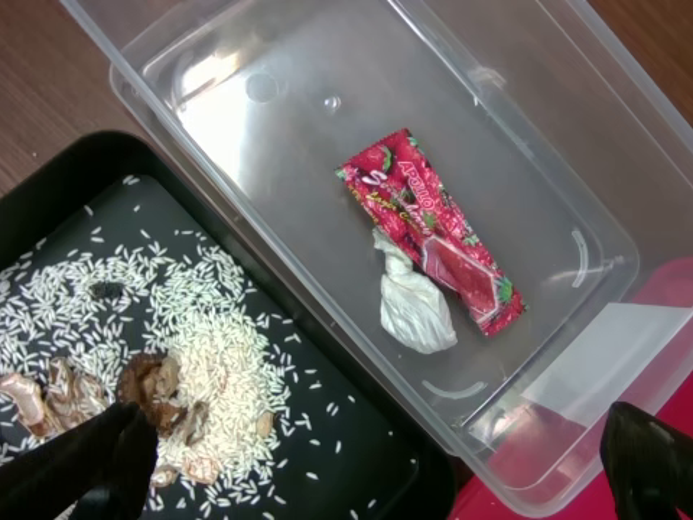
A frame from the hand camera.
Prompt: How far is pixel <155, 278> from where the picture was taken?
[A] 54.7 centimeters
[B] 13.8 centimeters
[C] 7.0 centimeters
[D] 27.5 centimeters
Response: D

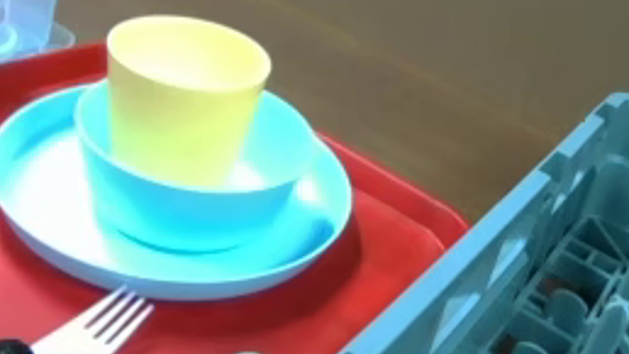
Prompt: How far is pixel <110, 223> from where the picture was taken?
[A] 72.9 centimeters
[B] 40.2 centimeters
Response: B

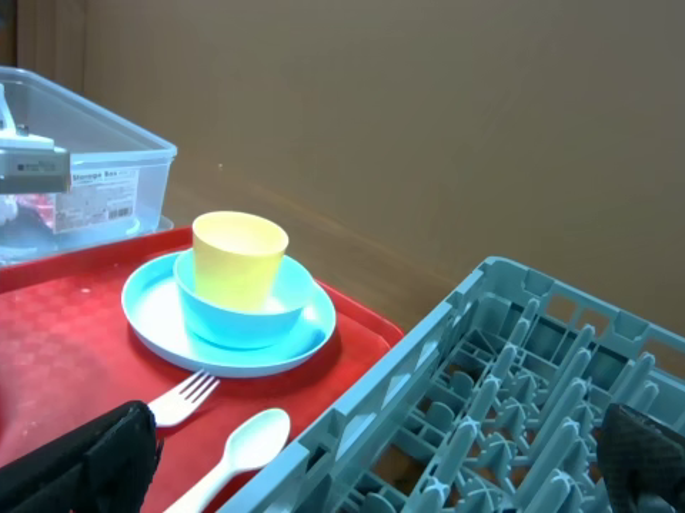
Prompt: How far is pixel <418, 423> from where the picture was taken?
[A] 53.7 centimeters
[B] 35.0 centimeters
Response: B

